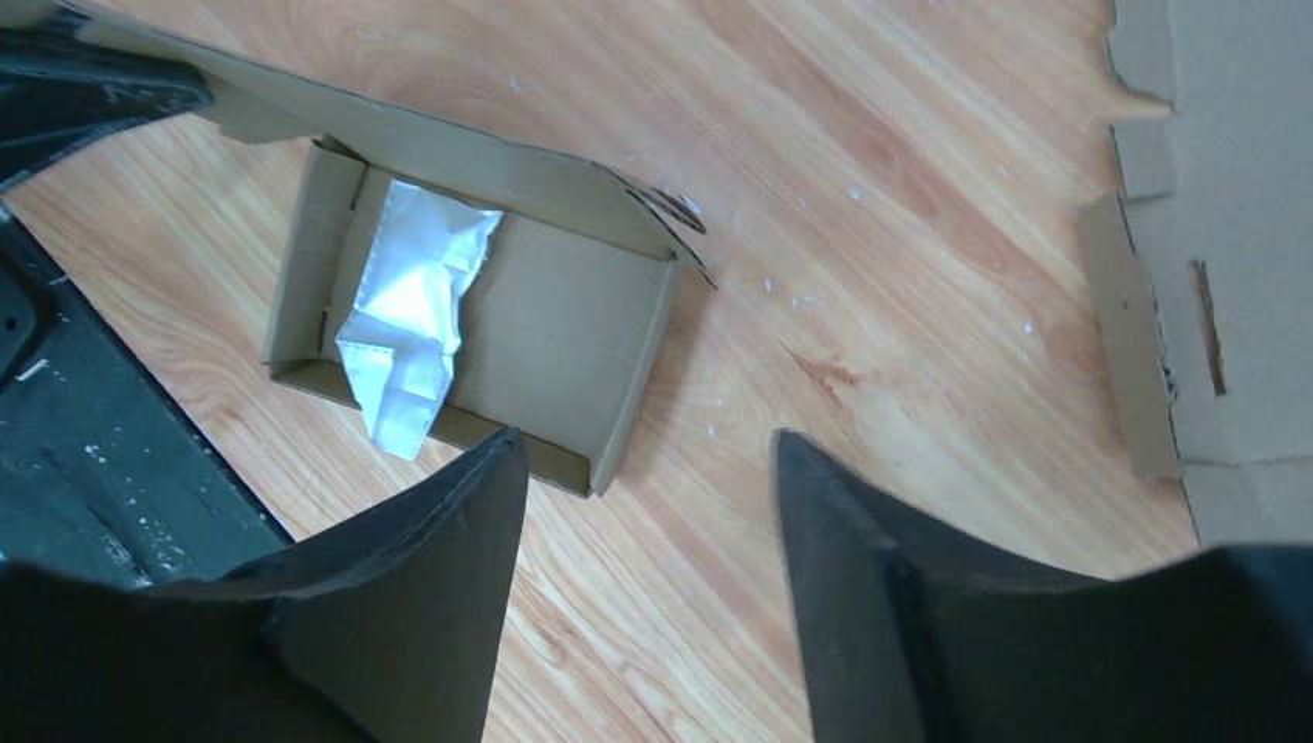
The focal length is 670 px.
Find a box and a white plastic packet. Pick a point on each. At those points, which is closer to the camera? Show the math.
Box: at (1196, 240), depth ≈ 19.3 cm
White plastic packet: at (398, 336), depth ≈ 23.4 cm
Comparison: 19.3 < 23.4
Closer: box
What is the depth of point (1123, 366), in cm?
18.3
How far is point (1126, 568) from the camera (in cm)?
20.7
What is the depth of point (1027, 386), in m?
0.21
